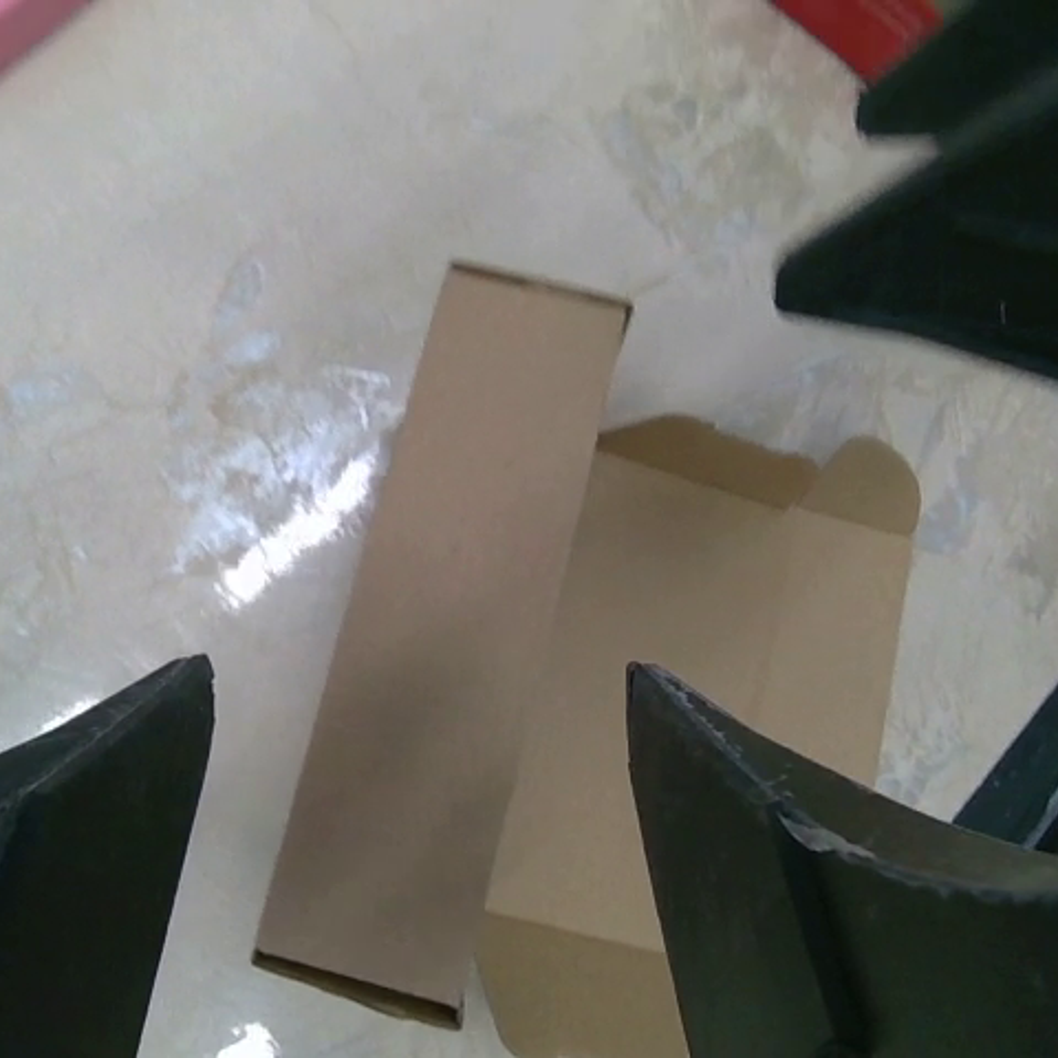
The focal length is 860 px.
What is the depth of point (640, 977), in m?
0.297
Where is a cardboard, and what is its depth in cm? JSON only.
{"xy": [373, 909], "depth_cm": 19.5}
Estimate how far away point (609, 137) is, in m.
0.344
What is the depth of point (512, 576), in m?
0.209
